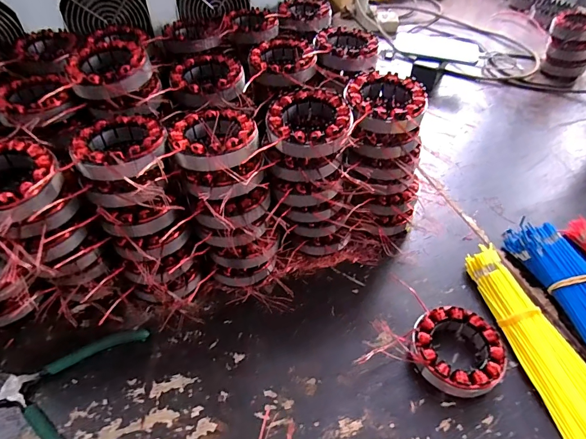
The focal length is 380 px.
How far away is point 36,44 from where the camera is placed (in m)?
0.520

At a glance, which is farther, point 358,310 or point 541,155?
point 541,155

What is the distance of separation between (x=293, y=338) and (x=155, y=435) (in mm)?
159

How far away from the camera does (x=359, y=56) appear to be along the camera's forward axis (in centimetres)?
48.1

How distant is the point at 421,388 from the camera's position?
37.7 centimetres

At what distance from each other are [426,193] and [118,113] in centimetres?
42.7

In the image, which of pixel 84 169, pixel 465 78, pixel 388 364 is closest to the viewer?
pixel 84 169

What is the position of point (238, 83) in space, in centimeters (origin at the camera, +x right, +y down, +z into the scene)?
(-6.7, -16.6, 46.0)

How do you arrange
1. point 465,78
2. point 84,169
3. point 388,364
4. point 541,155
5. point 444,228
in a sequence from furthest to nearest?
point 465,78 → point 541,155 → point 444,228 → point 388,364 → point 84,169

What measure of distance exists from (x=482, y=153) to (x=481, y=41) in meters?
0.527

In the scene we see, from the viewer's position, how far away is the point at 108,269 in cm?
43.3

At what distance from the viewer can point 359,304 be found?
447 mm

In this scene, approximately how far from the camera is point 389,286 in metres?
0.465

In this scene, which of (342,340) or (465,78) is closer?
(342,340)

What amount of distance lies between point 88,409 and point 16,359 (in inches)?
4.17

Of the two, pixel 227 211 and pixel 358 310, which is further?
pixel 358 310

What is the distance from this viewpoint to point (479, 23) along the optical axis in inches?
42.04

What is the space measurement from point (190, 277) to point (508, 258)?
401 millimetres

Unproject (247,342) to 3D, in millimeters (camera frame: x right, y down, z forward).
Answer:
(-50, 135, 414)

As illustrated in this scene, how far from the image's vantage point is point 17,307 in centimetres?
41.0

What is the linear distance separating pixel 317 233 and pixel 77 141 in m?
0.275

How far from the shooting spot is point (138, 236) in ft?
1.255

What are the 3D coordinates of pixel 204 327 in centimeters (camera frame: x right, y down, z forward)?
(-9.9, 12.1, 42.5)
